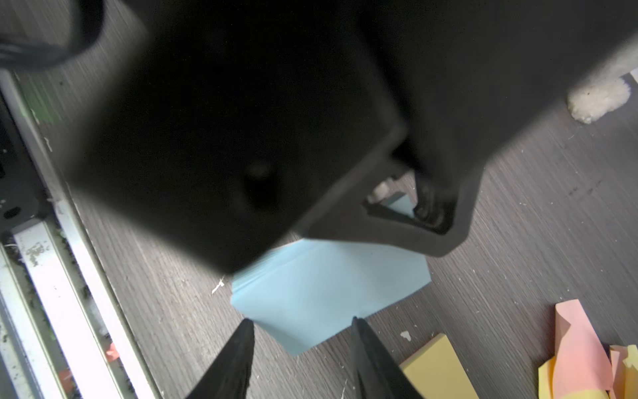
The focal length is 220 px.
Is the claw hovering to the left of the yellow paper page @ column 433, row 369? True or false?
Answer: true
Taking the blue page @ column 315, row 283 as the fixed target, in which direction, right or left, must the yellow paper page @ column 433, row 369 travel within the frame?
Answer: left
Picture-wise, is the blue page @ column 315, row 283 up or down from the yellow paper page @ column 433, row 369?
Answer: up
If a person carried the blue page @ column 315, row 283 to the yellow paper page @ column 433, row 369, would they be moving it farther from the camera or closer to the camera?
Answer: farther
